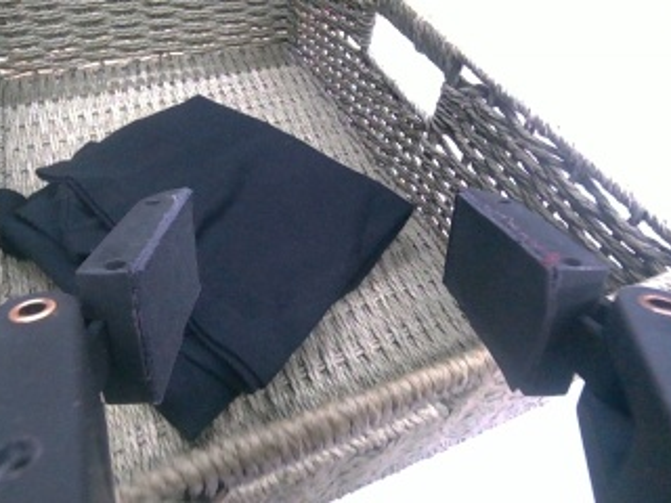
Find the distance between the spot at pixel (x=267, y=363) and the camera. 20.7 cm
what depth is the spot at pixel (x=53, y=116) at 33.2 cm
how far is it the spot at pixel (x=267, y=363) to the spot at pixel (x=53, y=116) 27.2 cm
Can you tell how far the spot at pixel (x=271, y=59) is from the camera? 41.4 cm
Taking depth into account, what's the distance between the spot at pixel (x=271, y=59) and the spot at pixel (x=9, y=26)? 20.9 cm
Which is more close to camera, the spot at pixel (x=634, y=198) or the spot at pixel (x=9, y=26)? The spot at pixel (x=634, y=198)
